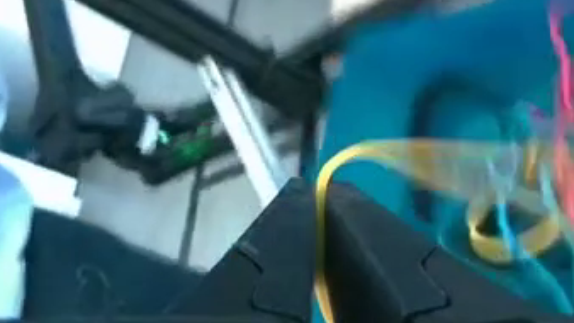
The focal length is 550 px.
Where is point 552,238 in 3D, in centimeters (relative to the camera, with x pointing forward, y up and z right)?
(25.5, -3.5, 12.0)

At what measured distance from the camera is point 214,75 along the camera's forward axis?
0.403 metres

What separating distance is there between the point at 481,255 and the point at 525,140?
0.064 metres

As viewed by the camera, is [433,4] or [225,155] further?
[225,155]

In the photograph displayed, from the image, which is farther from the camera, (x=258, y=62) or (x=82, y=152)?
(x=82, y=152)

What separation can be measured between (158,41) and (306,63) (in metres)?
0.121

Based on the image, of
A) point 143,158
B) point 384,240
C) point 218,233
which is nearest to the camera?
point 384,240

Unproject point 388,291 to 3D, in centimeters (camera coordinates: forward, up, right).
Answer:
(6.9, -1.6, 1.2)

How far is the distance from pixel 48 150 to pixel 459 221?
16.76 inches

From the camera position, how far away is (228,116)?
1.342 ft

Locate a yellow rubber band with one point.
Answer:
(415,164)

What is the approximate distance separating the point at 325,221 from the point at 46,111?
52.1cm

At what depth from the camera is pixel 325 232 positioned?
94mm

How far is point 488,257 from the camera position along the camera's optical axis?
0.915 ft

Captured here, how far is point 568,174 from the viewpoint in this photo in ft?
0.845

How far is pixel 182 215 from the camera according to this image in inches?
91.43

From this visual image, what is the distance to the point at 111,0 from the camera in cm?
35.3

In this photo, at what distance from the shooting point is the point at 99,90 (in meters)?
0.582
